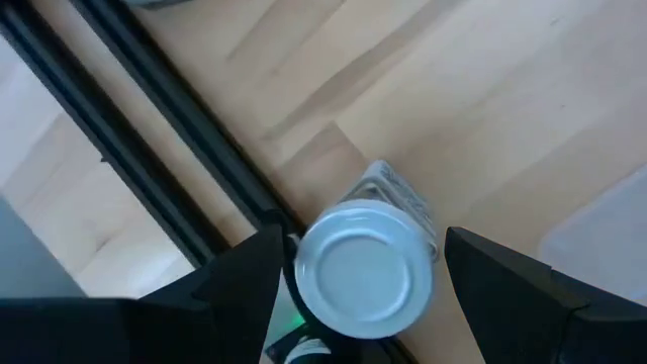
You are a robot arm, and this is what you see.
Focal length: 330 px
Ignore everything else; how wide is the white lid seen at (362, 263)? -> Just about 4.3 cm.
